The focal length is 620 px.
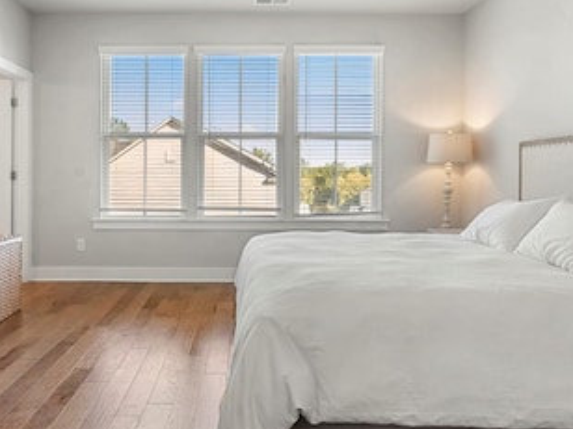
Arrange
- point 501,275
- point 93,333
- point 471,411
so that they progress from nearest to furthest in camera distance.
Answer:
point 471,411
point 501,275
point 93,333

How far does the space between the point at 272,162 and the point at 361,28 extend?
1.50m

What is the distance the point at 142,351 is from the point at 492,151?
11.1 ft

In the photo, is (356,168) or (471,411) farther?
(356,168)

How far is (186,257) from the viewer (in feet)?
19.3

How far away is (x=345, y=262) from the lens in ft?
8.73

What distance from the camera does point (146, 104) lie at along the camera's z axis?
5.80m

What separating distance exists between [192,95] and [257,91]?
62 cm

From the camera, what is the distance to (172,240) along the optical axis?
5852mm

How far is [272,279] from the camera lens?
7.72ft

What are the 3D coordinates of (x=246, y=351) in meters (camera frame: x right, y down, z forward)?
(-0.13, 0.43, 1.93)

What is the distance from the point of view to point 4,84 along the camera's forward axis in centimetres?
550

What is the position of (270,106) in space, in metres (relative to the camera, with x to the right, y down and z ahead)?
(-0.16, -1.02, 5.87)

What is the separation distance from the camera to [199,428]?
97.8 inches

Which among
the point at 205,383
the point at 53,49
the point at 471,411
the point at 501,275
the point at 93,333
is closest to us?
the point at 471,411

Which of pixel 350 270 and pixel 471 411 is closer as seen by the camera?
pixel 471 411

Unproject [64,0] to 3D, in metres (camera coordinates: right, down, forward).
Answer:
(-1.95, -1.87, 5.29)

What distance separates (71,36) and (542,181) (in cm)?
426

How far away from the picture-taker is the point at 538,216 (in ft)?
10.9

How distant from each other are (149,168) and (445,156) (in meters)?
2.72

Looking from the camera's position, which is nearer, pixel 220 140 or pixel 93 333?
pixel 93 333

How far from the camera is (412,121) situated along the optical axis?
5904 millimetres

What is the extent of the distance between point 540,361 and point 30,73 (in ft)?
16.7
